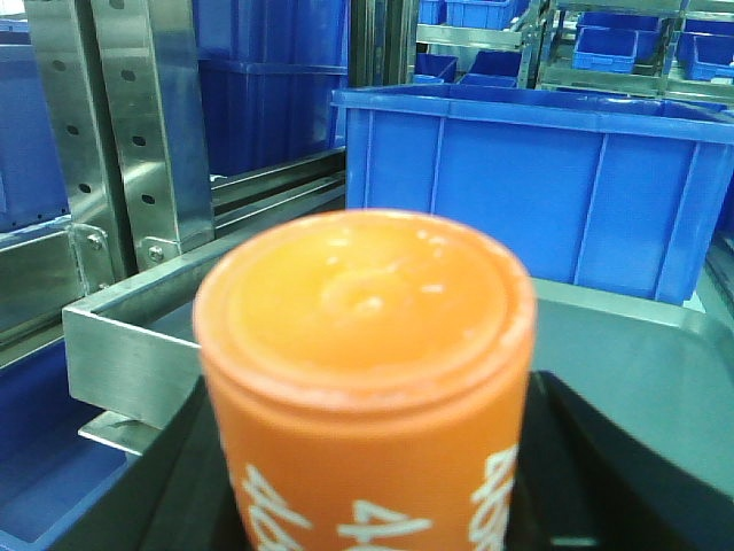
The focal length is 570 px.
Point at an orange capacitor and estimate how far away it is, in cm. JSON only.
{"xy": [365, 335], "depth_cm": 7.2}
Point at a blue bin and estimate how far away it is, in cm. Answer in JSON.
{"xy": [602, 189], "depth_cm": 49.1}
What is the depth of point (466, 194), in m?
0.535
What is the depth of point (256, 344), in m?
0.071
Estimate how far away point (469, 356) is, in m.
0.068
